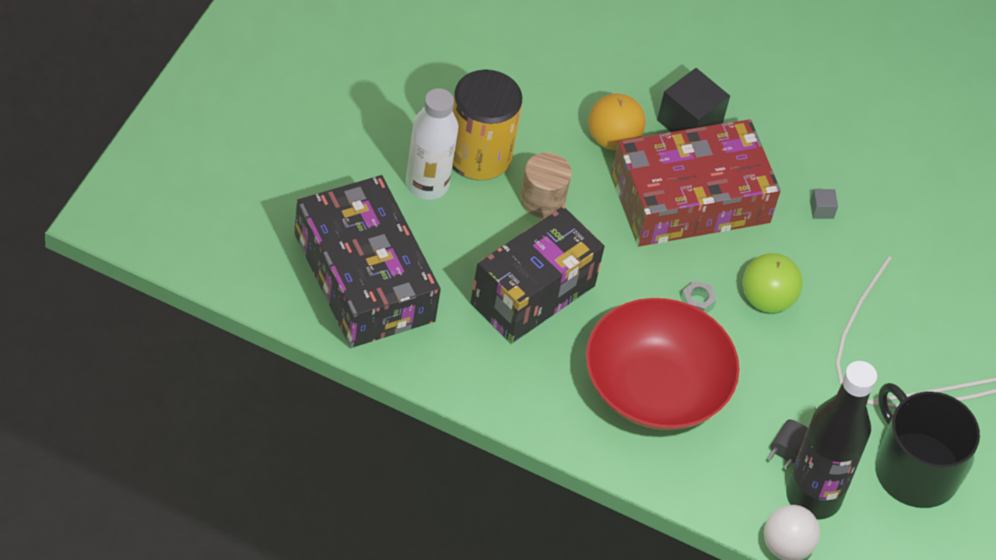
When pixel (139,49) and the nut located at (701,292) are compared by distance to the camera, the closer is the nut located at (701,292).
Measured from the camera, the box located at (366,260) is three hundred one centimetres away.
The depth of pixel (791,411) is three hundred four centimetres.
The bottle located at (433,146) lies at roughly three hundred seven centimetres from the camera.
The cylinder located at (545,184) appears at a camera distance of three hundred eleven centimetres.
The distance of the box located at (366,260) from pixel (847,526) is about fifty-seven centimetres.
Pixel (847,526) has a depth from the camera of two hundred ninety-seven centimetres.
